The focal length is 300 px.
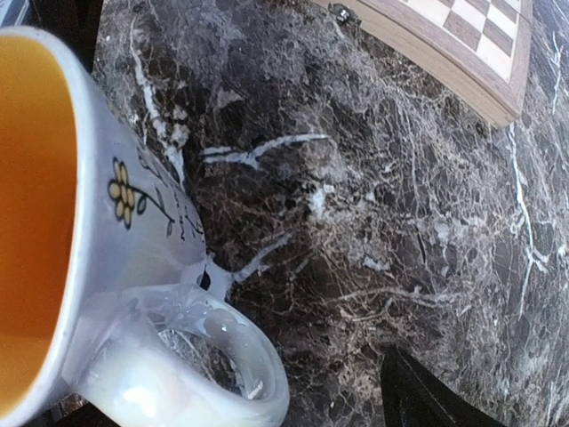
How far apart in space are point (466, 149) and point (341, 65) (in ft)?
0.33

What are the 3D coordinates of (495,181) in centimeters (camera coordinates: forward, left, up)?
(17.6, -15.5, 2.3)

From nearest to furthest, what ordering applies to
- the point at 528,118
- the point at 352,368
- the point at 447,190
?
the point at 352,368 → the point at 447,190 → the point at 528,118

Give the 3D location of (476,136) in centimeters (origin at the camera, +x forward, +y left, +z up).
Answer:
(18.0, -14.2, 5.5)

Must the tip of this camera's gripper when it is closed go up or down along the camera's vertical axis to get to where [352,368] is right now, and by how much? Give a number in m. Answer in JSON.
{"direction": "down", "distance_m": 0.032}

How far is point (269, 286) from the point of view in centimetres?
15.2

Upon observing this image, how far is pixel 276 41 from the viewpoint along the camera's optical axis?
7.01 inches

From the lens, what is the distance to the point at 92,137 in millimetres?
38

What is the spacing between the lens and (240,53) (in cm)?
17.4

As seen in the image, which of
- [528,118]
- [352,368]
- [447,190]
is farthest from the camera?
[528,118]

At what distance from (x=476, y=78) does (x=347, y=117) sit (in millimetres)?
99

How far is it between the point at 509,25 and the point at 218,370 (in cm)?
34.5

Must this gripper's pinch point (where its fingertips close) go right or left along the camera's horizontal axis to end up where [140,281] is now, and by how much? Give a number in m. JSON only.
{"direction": "left", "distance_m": 0.027}

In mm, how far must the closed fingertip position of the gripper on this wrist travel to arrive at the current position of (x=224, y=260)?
71

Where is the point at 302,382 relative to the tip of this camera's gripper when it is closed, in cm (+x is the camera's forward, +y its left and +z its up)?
(5.1, -1.4, -3.8)

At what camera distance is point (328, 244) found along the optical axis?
159mm

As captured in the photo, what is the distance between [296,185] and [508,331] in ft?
0.59

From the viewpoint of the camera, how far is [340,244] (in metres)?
0.16

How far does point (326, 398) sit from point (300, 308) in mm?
55

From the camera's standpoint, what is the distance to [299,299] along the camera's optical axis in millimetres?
153

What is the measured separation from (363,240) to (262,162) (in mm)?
69

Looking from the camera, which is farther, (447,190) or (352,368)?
(447,190)

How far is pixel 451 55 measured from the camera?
16.0 cm

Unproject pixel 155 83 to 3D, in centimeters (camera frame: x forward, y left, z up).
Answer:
(16.6, 7.5, 8.1)

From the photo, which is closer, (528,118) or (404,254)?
(404,254)

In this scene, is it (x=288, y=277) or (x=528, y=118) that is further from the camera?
(x=528, y=118)

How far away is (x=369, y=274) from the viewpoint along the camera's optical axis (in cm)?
15.8
